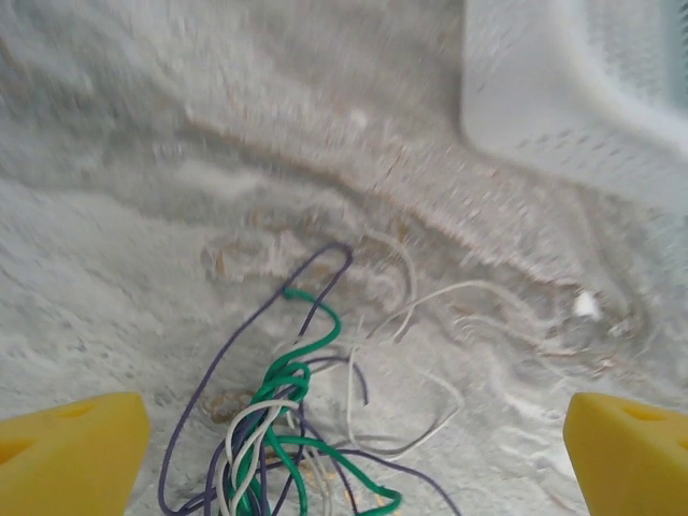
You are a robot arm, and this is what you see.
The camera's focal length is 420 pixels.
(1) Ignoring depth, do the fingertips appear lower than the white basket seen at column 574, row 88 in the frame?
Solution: yes
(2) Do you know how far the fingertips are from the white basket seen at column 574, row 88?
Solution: 5.0 inches
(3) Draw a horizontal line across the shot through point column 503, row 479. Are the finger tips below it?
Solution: no
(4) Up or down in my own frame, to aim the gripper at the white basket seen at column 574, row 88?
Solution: up
